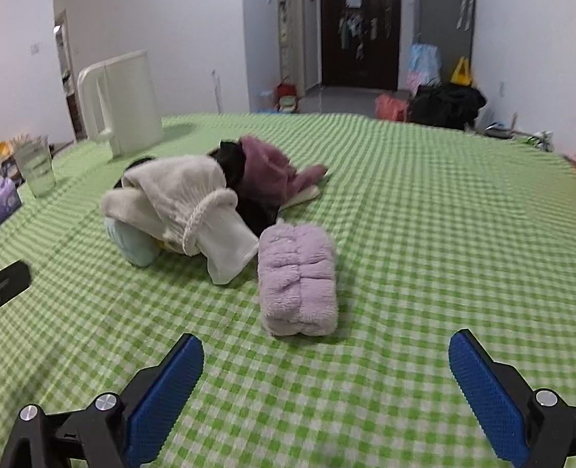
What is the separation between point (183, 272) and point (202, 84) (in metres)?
3.06

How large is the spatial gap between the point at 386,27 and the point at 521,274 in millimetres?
4775

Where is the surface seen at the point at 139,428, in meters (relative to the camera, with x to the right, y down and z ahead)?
(-0.041, 0.050, 0.065)

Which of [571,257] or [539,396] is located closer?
[539,396]

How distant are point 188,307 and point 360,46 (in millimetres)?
4860

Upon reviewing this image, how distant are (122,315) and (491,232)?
0.40 meters

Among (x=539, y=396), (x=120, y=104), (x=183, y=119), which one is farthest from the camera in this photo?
(x=183, y=119)

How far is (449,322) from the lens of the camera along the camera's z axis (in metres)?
0.22

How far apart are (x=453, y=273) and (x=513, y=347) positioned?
9.3 cm

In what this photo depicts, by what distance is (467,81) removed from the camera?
2156 millimetres

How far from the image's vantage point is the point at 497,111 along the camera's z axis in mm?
1479

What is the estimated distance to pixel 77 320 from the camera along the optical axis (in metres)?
0.25

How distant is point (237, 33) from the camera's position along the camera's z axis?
96.40 inches

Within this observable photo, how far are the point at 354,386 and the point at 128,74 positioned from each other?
67.4 centimetres

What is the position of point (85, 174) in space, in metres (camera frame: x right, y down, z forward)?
(-0.429, -0.125, 0.558)

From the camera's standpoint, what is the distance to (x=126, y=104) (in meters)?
0.57

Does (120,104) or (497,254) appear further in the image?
(120,104)

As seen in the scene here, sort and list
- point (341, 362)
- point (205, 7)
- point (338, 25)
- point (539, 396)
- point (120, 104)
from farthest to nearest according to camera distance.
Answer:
point (338, 25), point (205, 7), point (120, 104), point (341, 362), point (539, 396)

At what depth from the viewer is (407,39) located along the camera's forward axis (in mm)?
3735

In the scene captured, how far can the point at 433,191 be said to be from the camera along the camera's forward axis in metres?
0.39

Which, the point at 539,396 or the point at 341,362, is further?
the point at 341,362

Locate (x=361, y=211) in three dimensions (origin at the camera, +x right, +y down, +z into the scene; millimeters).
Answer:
(83, -26, 355)

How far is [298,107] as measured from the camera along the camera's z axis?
11.762ft
